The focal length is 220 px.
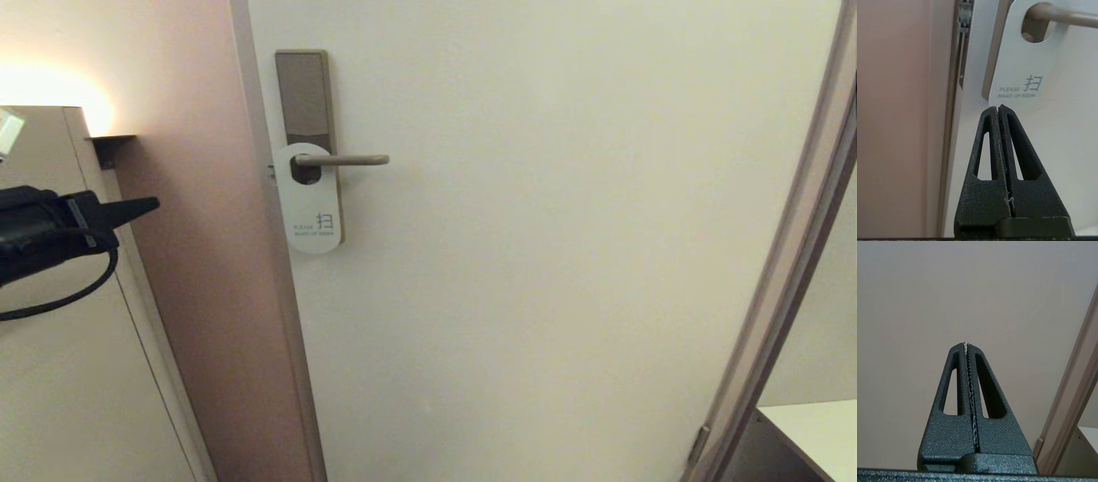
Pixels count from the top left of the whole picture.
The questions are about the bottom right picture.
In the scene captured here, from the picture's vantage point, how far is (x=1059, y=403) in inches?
24.69

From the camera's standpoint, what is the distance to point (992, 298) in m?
0.500

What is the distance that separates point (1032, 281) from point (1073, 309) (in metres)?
0.117

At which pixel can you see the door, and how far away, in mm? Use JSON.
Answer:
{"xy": [863, 324], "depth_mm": 493}

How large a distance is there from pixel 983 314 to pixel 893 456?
0.545 metres

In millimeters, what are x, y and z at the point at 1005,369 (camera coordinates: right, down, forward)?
(70, 22, 579)

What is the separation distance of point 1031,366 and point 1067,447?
0.283 m

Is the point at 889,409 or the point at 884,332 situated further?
the point at 889,409

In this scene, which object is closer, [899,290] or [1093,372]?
[899,290]

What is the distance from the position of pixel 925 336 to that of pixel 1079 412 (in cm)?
45.7

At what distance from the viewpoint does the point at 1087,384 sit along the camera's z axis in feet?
1.940

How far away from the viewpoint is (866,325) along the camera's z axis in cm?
49.5

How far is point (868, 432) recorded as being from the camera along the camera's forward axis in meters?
0.630

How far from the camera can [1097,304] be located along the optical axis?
52.0 centimetres

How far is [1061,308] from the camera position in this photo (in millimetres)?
526

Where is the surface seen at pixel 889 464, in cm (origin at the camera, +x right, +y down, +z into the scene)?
(-30.2, 35.1, 69.4)

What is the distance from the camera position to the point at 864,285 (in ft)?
1.499
